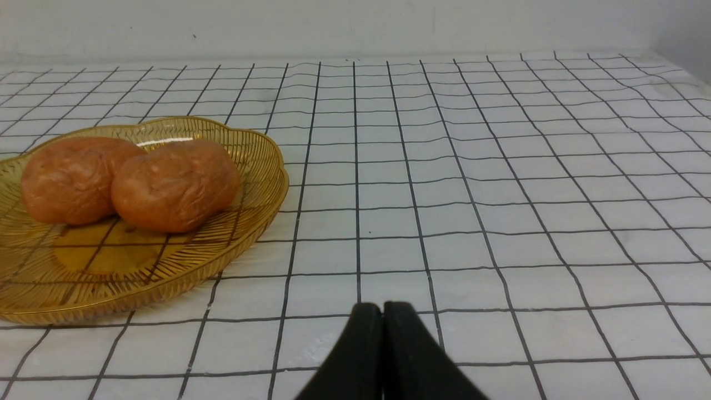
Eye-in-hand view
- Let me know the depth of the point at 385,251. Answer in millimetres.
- 368 mm from the camera.
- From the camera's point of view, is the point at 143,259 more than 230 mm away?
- Yes
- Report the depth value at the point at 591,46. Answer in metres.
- 0.737 m or so.
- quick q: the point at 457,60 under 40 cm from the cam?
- No
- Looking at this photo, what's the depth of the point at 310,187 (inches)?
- Depth: 17.5 in.
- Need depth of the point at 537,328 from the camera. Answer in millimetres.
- That's 303 mm.
